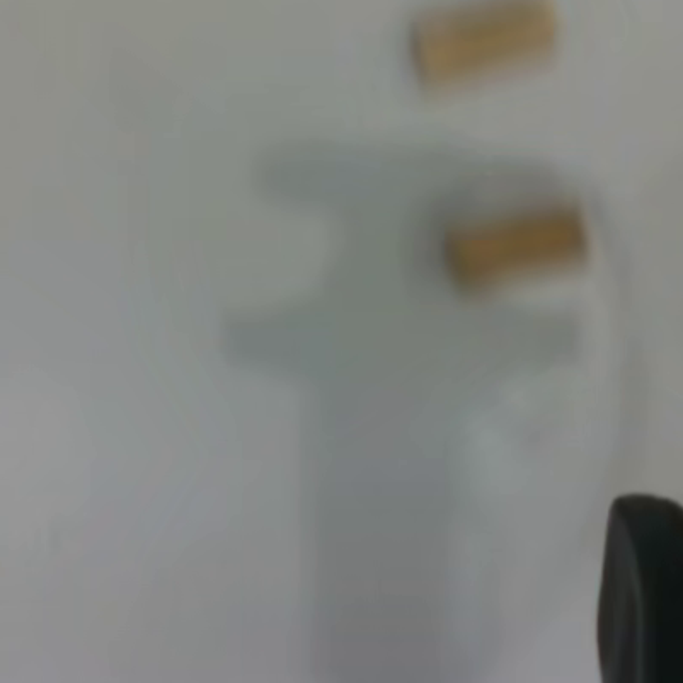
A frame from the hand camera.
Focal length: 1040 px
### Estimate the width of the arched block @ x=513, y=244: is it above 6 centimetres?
No.

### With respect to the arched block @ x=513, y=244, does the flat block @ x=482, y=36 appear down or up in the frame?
Up.

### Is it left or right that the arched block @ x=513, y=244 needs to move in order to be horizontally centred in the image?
Left.

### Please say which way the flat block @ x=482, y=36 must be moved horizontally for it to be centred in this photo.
Left.

